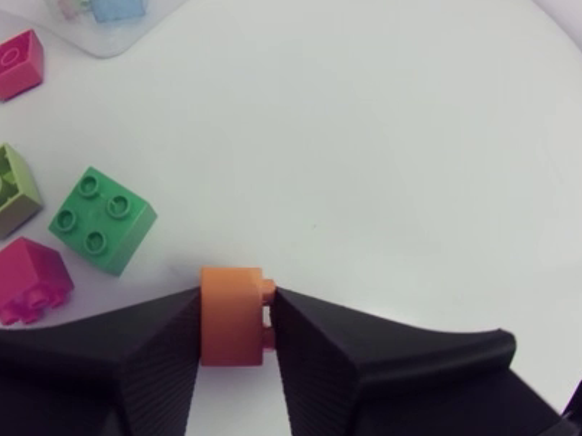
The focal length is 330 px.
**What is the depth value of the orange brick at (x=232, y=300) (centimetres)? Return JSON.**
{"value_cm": 9.2}

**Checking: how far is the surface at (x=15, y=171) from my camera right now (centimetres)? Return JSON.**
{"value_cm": 10.0}

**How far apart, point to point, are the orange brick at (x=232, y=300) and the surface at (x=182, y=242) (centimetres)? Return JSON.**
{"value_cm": 4.9}

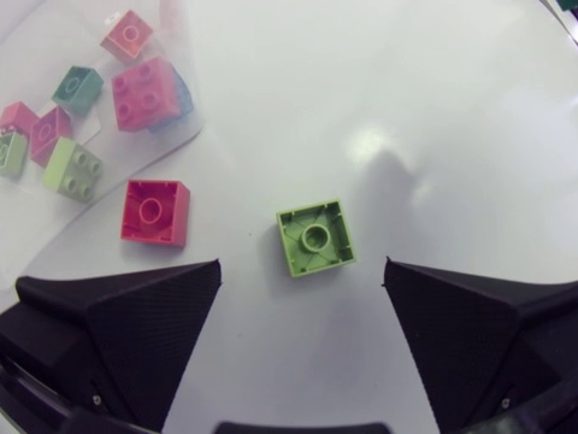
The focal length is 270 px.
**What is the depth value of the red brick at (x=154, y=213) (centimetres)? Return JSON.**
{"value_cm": 13.3}

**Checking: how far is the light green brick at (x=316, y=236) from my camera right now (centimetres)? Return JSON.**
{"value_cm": 13.3}

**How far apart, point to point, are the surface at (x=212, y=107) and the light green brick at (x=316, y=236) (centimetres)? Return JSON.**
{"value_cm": 10.5}

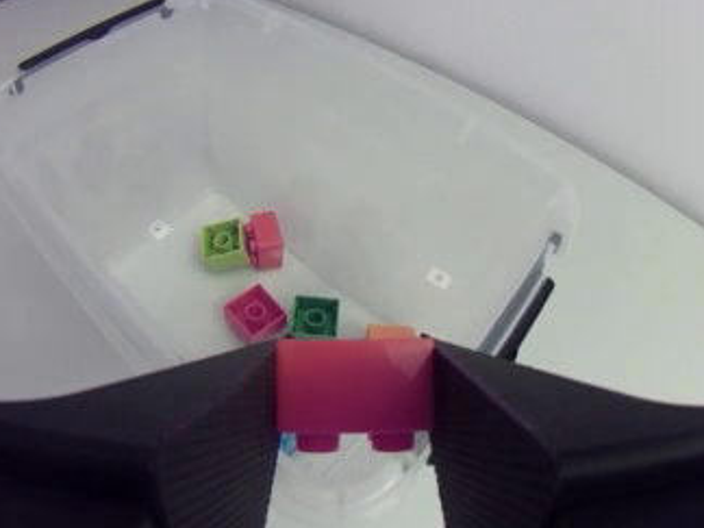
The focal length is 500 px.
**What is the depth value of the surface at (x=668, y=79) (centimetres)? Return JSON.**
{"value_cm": 41.1}

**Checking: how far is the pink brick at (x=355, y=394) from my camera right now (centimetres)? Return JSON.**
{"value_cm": 9.1}

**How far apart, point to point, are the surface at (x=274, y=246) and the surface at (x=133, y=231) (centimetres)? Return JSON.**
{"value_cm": 12.3}

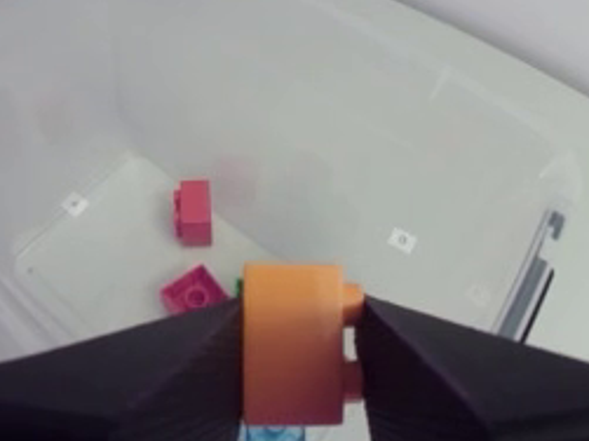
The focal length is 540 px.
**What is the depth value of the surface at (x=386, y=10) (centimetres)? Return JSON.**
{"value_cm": 51.4}

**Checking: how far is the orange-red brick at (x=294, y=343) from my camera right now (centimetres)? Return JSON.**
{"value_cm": 9.4}

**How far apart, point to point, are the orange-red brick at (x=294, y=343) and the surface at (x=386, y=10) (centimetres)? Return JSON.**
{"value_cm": 49.1}

